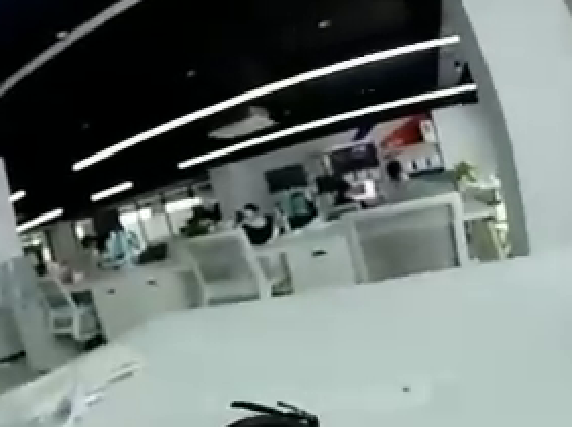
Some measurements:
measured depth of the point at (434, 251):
1.495 meters
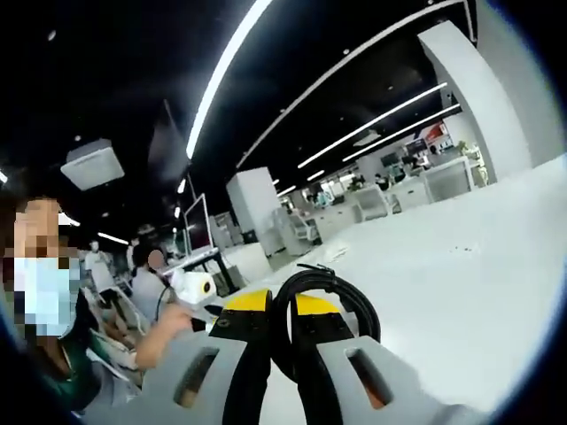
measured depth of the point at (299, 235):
3.613 meters
